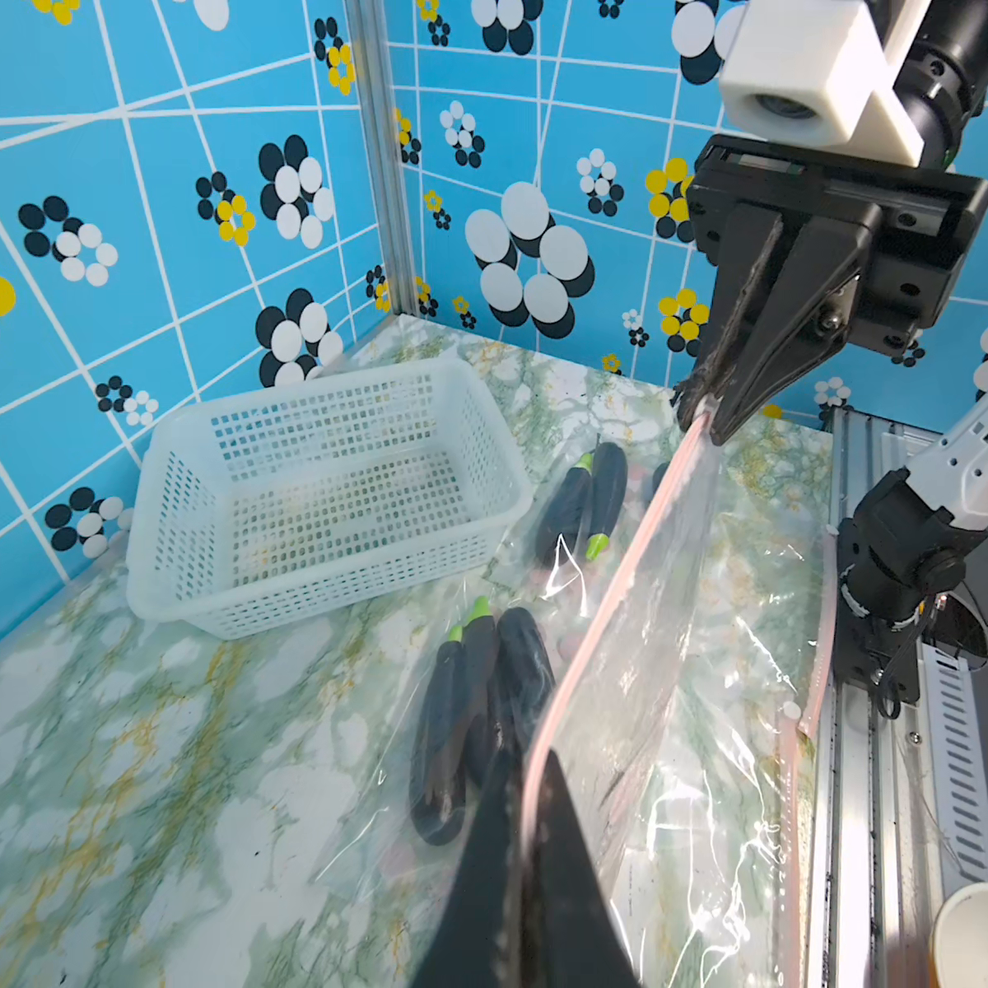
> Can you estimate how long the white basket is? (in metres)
Approx. 0.362 m
